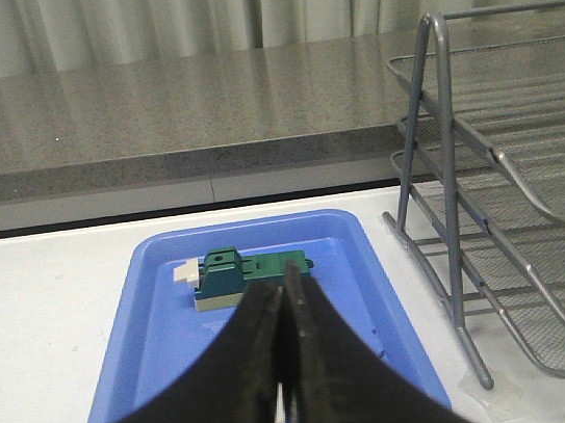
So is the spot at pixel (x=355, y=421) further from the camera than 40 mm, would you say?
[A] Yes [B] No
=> [A]
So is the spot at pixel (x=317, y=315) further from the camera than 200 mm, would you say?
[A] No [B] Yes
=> [A]
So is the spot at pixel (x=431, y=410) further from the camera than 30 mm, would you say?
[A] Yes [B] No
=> [A]
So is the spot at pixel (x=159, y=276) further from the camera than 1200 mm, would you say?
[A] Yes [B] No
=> [B]
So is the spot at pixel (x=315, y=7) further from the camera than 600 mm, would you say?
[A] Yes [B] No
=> [A]
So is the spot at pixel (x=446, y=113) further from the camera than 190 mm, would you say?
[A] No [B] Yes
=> [B]
